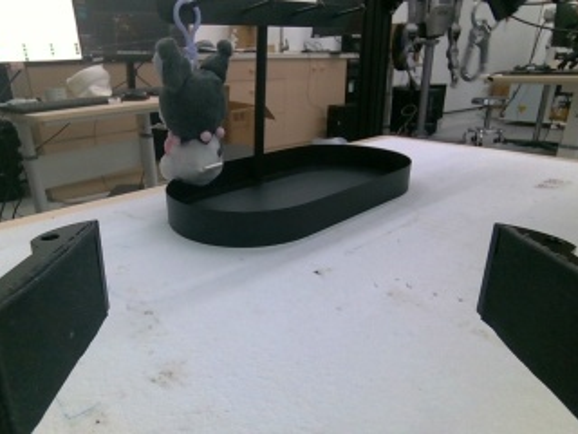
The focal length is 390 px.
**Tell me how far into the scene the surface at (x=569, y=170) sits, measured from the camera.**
20.9 in

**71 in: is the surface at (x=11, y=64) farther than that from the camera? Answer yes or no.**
no

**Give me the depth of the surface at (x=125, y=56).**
68.6 in

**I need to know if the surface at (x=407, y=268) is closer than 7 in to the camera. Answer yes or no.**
no

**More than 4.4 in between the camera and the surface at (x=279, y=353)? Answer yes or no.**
yes

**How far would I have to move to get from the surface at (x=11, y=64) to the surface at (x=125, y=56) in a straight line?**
19.7 in

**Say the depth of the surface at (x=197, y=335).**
8.2 in

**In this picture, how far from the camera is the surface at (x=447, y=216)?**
14.8 in

